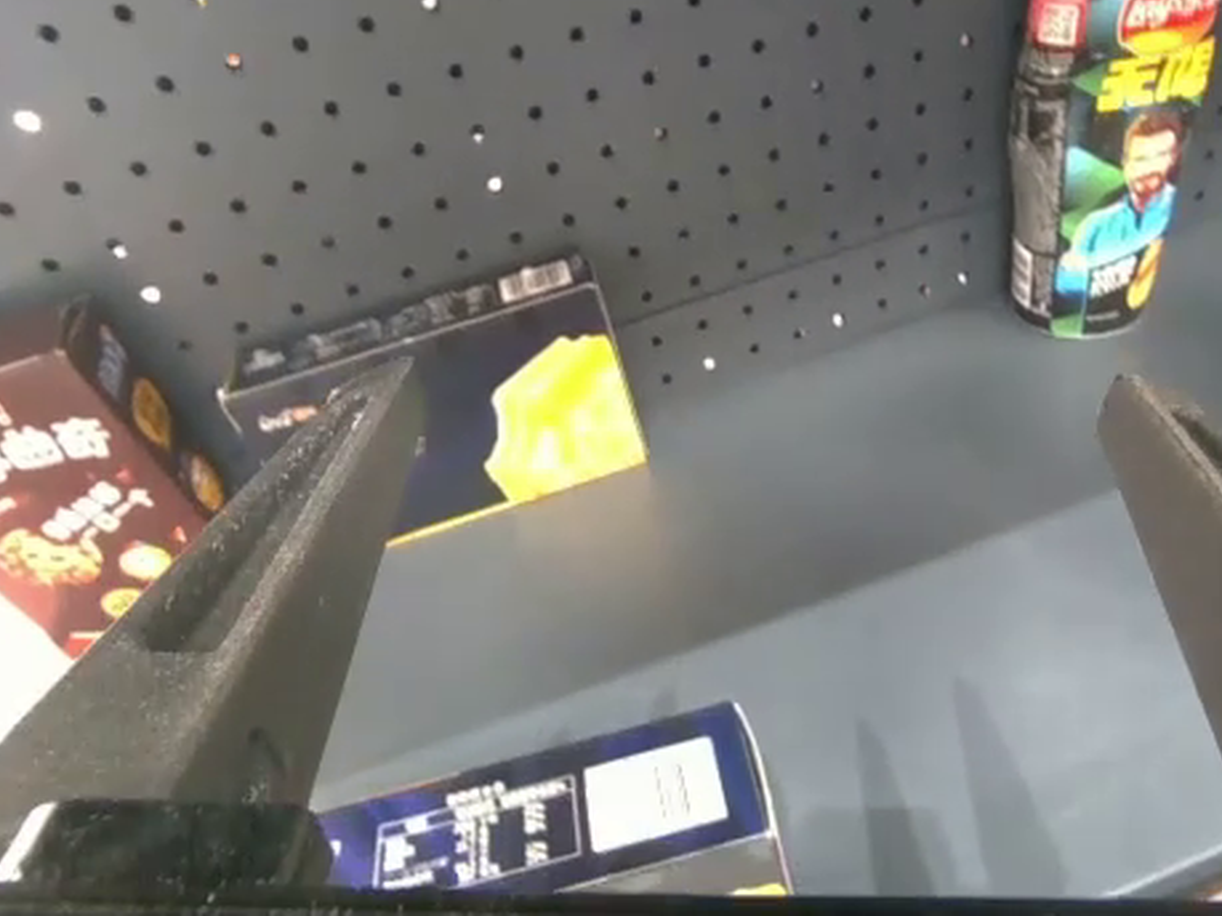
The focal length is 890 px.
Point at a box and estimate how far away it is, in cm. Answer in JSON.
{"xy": [507, 339], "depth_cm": 37.0}
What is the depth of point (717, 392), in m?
0.465
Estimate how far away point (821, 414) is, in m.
0.441
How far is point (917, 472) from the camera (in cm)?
40.3
